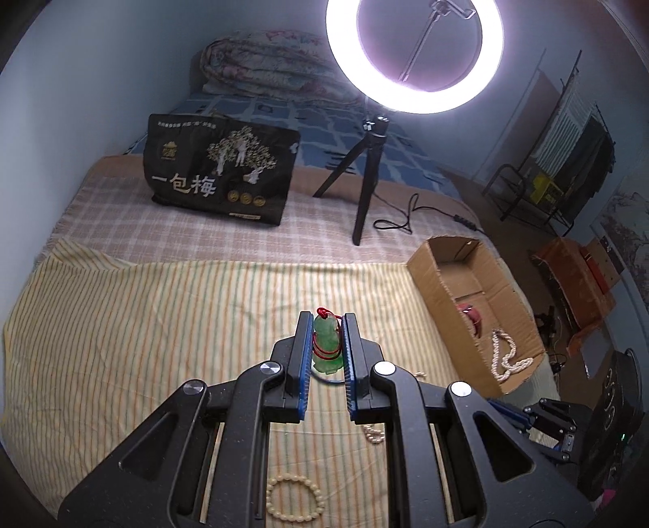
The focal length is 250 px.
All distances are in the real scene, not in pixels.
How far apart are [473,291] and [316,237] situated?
302mm

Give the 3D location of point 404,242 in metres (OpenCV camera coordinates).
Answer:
(0.145, -0.026, 0.444)

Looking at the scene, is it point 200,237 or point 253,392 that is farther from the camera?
point 200,237

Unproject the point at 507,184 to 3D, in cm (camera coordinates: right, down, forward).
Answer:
(142.5, -56.2, 151.2)

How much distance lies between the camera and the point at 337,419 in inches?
8.66

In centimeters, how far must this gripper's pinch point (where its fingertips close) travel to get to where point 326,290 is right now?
19.5

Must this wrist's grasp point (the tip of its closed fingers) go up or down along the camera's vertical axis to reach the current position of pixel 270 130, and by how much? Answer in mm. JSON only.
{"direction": "up", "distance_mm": 198}

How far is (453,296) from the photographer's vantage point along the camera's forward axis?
0.378 meters

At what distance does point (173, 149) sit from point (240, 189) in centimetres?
12.3

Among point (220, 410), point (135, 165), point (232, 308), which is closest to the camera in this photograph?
point (220, 410)

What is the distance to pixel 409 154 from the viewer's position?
0.865 m

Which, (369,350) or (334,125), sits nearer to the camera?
(369,350)

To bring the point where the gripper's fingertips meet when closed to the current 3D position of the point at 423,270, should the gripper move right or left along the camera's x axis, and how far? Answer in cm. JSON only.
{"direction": "right", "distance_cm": 14.7}

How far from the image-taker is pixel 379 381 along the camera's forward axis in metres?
0.074

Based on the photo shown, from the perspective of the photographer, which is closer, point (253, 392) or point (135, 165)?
point (253, 392)

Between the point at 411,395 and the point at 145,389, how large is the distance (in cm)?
25.3

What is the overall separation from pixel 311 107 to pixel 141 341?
3.359ft

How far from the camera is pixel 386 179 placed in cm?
63.0

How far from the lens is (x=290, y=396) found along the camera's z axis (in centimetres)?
7.1

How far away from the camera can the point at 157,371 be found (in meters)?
0.194

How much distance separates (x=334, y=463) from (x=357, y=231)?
33.5 centimetres

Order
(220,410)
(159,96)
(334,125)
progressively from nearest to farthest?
(220,410), (159,96), (334,125)

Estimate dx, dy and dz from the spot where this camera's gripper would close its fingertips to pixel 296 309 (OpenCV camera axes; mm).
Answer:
(-34, 29, 164)

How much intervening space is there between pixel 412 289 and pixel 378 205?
20.8cm

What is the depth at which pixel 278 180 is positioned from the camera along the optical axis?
1.078ft

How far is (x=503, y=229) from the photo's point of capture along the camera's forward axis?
1.482 m

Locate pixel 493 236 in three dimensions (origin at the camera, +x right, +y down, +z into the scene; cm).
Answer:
(108.5, -12.4, 134.7)
